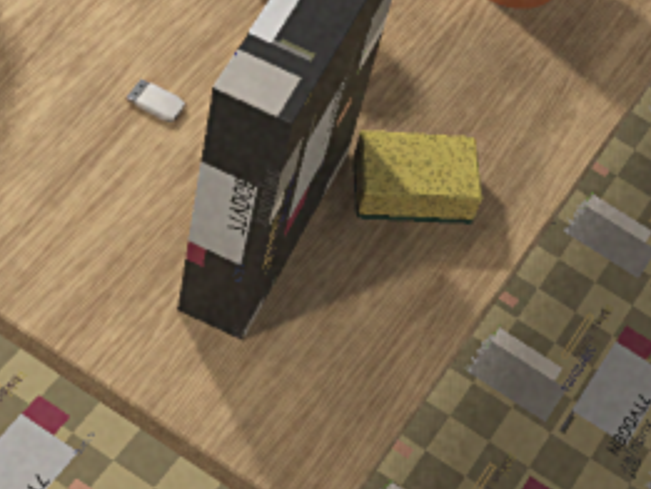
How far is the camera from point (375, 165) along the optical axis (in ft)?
4.00

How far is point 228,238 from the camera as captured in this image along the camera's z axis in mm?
1067

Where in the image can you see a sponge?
(417, 178)

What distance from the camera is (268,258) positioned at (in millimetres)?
1099

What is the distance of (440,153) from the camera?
4.047 feet

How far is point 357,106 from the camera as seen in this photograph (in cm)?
119.2

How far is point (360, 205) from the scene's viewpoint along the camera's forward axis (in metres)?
1.22

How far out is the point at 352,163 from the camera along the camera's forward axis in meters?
1.26
